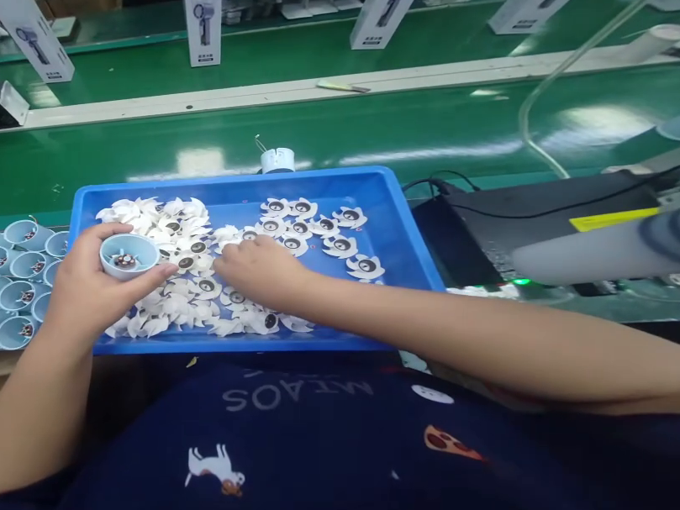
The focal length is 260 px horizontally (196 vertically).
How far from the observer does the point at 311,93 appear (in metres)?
0.582

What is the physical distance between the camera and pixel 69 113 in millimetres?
388

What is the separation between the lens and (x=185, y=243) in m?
0.334

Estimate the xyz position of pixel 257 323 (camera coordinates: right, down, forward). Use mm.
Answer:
(-91, 113, 331)

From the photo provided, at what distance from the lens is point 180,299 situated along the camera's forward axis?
305 mm

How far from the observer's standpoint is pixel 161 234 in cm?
32.3

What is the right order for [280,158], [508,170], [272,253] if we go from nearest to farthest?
[272,253] < [280,158] < [508,170]

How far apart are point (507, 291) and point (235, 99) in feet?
2.137

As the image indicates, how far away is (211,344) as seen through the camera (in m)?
0.287

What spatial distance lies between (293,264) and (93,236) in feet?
0.619

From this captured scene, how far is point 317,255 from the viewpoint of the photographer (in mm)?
434

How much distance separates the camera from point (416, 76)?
2.220 feet

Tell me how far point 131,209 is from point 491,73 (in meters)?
0.820

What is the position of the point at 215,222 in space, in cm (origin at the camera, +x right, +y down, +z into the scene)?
(-18.2, -6.9, 40.3)

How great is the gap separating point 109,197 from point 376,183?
390 mm

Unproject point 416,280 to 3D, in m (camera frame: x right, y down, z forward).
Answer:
(0.080, 0.039, 0.412)

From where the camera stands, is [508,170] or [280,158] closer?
[280,158]

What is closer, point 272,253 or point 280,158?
point 272,253

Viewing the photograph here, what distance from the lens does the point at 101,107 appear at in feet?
1.382

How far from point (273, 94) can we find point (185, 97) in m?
0.193

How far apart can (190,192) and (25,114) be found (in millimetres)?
529

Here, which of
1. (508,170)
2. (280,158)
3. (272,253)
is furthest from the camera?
(508,170)
